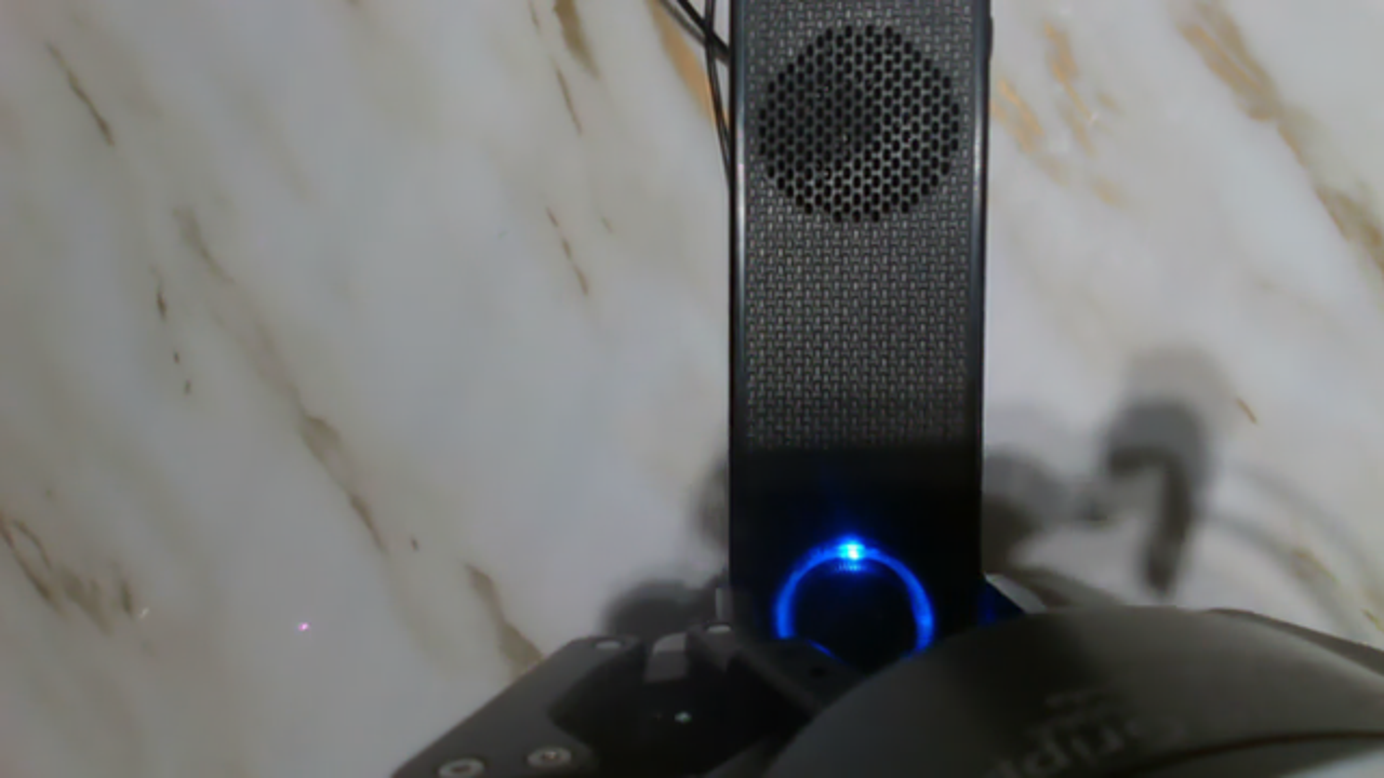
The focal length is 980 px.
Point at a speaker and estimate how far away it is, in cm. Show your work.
Location: (857, 72)
Edge pixels: (732, 334), (983, 335)
Apparent span = √((983 - 732)² + (335 - 334)²) = 251 px
True span ≈ 5.8 cm
Depth = focal length × true span / apparent span = 980 × 5.8 / 251 = 22.6 cm
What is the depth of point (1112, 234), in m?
0.27
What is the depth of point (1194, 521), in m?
0.28
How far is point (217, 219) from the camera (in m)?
0.31
